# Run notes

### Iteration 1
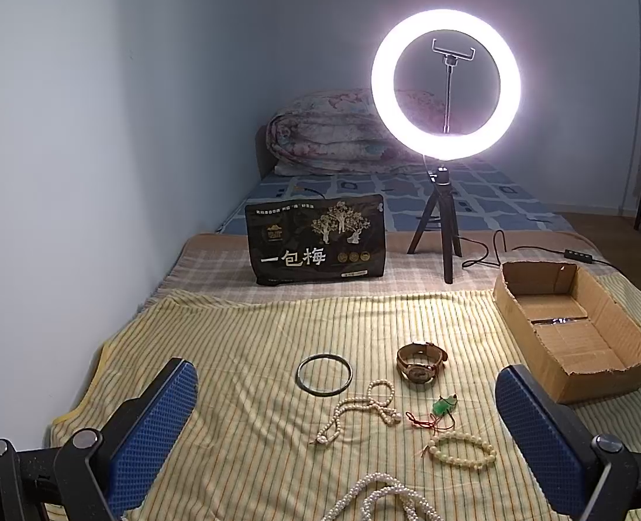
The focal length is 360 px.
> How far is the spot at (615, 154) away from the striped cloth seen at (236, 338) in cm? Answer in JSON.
{"answer_cm": 236.3}

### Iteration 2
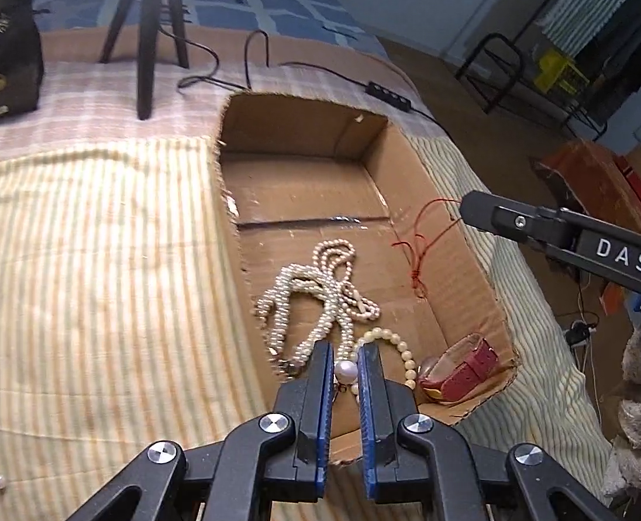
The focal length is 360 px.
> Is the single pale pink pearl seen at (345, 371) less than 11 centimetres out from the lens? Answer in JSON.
{"answer": false}
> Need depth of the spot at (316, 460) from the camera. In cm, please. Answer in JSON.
{"answer_cm": 6.7}
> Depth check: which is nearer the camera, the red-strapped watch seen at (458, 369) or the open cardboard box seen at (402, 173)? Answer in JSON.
{"answer": "red-strapped watch"}
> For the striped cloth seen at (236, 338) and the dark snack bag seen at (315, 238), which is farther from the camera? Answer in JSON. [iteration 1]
{"answer": "dark snack bag"}
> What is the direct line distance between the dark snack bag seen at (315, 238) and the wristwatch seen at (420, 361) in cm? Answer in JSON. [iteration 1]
{"answer_cm": 27.7}
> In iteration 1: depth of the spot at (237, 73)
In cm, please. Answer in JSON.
{"answer_cm": 104.9}
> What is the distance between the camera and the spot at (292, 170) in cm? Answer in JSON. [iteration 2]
{"answer_cm": 31.3}
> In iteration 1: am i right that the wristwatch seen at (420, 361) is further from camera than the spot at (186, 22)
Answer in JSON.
{"answer": false}
